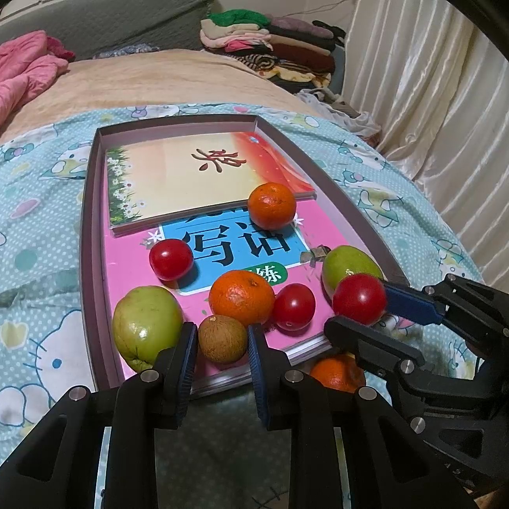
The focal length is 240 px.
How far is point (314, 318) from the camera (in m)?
0.160
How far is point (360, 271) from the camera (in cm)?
14.6
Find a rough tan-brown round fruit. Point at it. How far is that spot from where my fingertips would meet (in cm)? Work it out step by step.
Where the fingertips would meet: at (224, 331), depth: about 13.1 cm
Rough tan-brown round fruit: at (221, 334), depth: about 11.0 cm
Ahead = object depth - fingertip depth = 11.0 - 13.1 = -2.1 cm
Right of the fingertips: about -0.1 cm
Down from the fingertips: about -0.4 cm
Total distance = sqrt(ahead^2 + right^2 + down^2) = sqrt((-2.1)^2 + (-0.1)^2 + (-0.4)^2) = 2.1 cm
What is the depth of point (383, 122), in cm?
109.2
